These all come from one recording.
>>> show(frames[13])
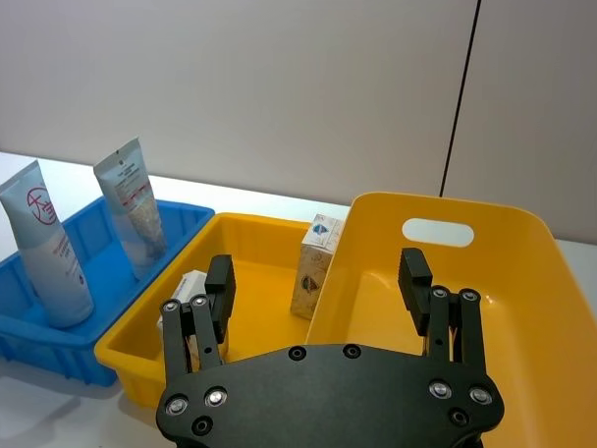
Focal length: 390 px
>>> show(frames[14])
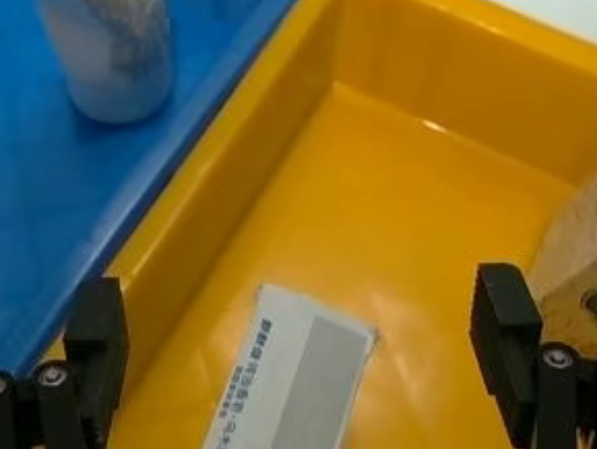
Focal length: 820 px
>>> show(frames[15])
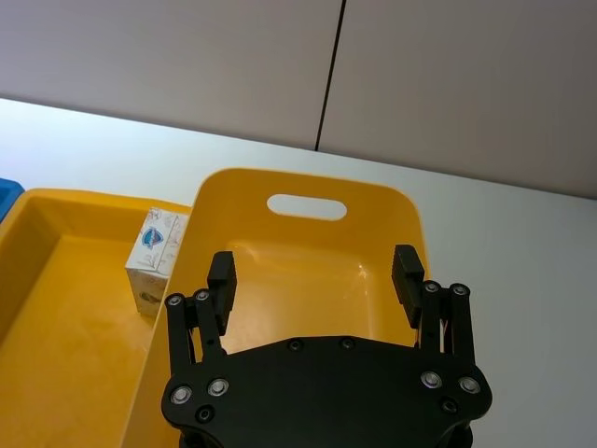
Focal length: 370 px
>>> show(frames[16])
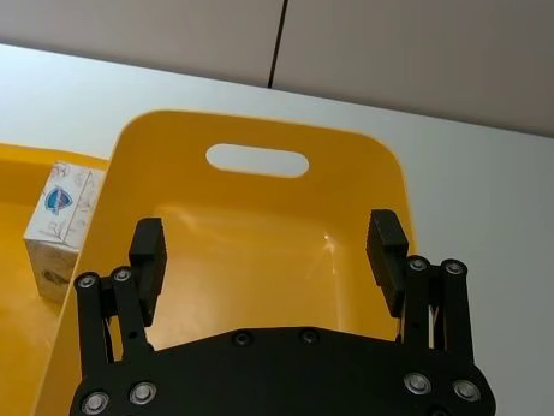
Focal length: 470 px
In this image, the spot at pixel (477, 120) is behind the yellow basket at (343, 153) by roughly 7 inches.
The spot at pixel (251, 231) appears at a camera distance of 17 inches.
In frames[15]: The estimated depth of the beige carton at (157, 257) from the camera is 11 inches.
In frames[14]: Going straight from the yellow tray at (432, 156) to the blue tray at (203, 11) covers 5 inches.
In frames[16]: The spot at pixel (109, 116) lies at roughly 18 inches from the camera.
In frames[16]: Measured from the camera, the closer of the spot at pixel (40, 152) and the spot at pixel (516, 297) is the spot at pixel (40, 152).
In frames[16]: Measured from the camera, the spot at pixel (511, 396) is 16 inches away.
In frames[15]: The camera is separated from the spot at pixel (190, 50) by 17 inches.
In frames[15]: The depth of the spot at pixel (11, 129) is 19 inches.
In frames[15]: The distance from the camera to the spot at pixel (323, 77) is 17 inches.
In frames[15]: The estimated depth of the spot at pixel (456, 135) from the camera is 19 inches.
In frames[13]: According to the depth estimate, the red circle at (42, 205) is 14 inches from the camera.
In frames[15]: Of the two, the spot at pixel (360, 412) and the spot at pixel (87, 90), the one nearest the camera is the spot at pixel (360, 412).
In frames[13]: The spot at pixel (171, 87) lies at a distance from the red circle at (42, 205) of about 14 inches.
